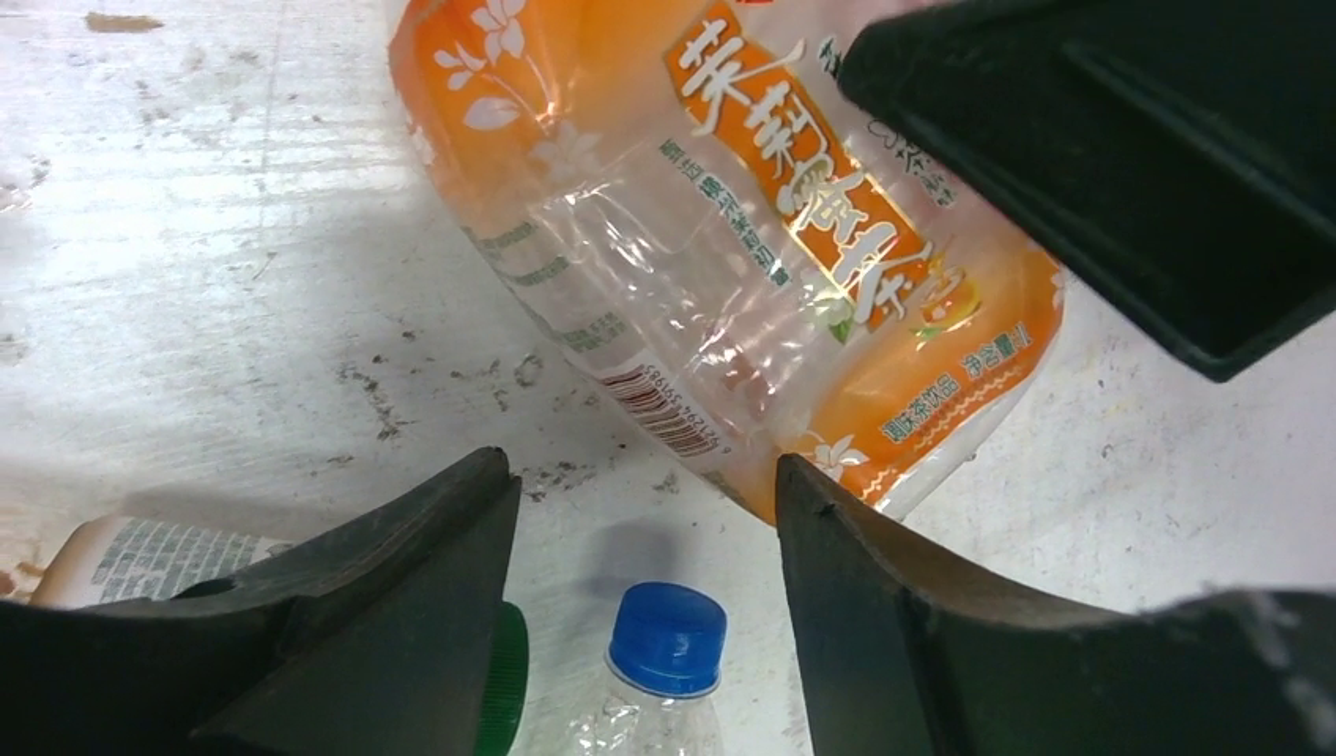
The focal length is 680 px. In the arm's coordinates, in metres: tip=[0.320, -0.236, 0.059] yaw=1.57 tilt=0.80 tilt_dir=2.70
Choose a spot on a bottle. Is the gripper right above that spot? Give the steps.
Bottle: pixel (646, 712)
Going straight down, the gripper lands at: (579, 418)
Offset right in the image ≈ 0.022 m
Offset up in the image ≈ -0.101 m
Image right, in the arm's axes = (cos(yaw), sin(yaw)) = (cos(1.57), sin(1.57)) = (0.001, 1.000)
Image up, in the arm's axes = (-sin(yaw), cos(yaw)) = (-1.000, 0.001)
Move = offset right × image right + offset up × image up = 0.022 × (0.001, 1.000) + (-0.101) × (-1.000, 0.001) = (0.101, 0.022) m
New position = tip + move = (0.320, -0.236) + (0.101, 0.022) = (0.421, -0.214) m
Distance to move = √(0.101² + 0.022²) = 0.103 m
Lined up (within 0.02 m)? 0.103 ≥ 0.02, so no
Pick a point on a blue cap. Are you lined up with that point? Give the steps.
Blue cap: pixel (665, 649)
Going straight down, the gripper lands at: (579, 418)
Offset right in the image ≈ 0.011 m
Offset up in the image ≈ -0.053 m
Image right, in the arm's axes = (cos(yaw), sin(yaw)) = (cos(1.57), sin(1.57)) = (0.001, 1.000)
Image up, in the arm's axes = (-sin(yaw), cos(yaw)) = (-1.000, 0.001)
Move = offset right × image right + offset up × image up = 0.011 × (0.001, 1.000) + (-0.053) × (-1.000, 0.001) = (0.053, 0.011) m
New position = tip + move = (0.320, -0.236) + (0.053, 0.011) = (0.373, -0.225) m
Distance to move = √(0.053² + 0.011²) = 0.054 m
Lined up (within 0.02 m)? 0.054 ≥ 0.02, so no
